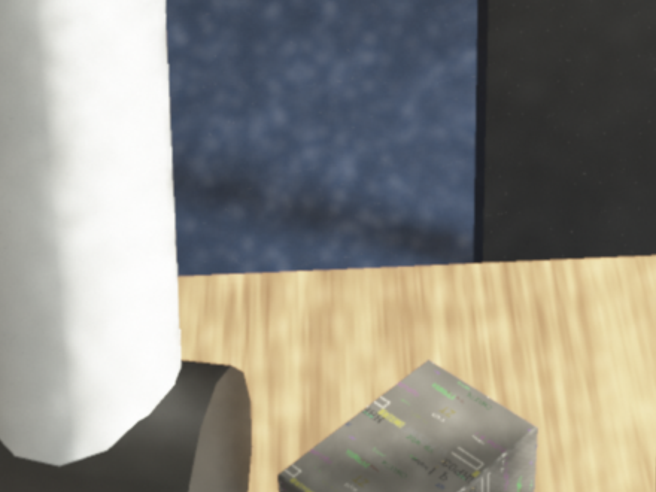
point (544, 11) depth (m) ... 1.556
depth to point (306, 437) (m) ... 0.936
more distant: point (530, 468) or point (219, 181) ... point (219, 181)
d(point (79, 269), point (30, 149)) (m) ... 0.047
